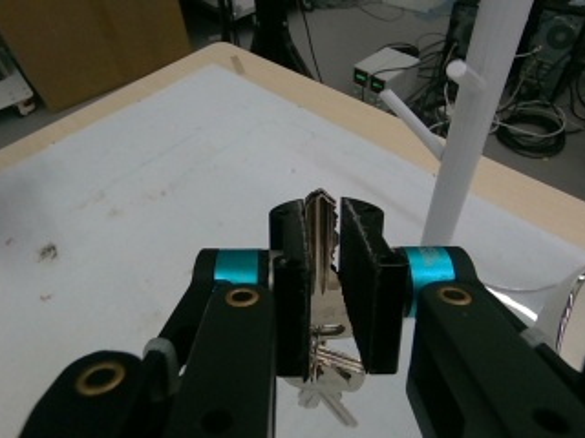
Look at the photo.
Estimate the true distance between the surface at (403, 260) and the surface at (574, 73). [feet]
6.0 feet
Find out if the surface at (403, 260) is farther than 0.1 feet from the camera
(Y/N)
Y
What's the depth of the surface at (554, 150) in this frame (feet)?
4.5 feet
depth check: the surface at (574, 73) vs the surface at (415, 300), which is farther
The surface at (574, 73)
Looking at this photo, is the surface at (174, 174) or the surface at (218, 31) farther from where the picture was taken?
The surface at (218, 31)
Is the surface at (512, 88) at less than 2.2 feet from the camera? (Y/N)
N
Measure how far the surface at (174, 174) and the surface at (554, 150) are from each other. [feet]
4.5 feet
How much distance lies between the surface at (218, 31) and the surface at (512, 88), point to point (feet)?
4.9 feet
